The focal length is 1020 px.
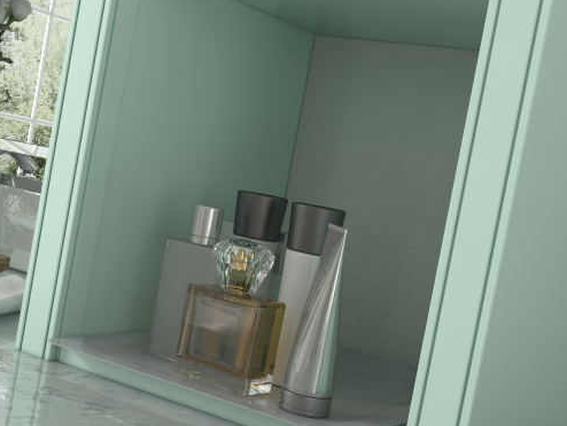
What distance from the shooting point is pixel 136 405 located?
94 centimetres

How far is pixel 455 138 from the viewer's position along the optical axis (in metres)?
1.32

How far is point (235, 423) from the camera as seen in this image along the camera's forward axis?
3.13ft

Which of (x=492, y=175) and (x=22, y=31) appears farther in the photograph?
(x=22, y=31)

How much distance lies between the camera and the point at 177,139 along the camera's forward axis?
118cm

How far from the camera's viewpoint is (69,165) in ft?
3.46

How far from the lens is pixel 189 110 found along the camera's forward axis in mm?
1195

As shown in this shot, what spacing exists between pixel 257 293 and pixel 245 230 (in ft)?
0.23

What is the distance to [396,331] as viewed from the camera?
134 centimetres

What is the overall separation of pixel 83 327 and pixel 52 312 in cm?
5

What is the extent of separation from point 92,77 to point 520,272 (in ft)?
1.55

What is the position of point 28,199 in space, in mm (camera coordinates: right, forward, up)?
(-418, 1641, 23)

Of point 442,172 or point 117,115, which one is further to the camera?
point 442,172

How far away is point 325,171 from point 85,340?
0.47m

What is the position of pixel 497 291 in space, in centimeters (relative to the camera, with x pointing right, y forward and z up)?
(17, 84, -6)

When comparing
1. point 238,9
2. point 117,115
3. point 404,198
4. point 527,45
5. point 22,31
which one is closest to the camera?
point 527,45

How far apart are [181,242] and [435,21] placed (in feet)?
10.3

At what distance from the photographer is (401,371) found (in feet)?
4.16

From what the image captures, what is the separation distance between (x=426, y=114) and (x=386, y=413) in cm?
48

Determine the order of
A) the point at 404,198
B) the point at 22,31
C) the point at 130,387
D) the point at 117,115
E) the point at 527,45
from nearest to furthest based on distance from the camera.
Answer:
the point at 527,45 → the point at 130,387 → the point at 117,115 → the point at 404,198 → the point at 22,31

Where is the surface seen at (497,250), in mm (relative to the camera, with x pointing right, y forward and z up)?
(172, 832, -31)

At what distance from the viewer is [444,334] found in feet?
2.79
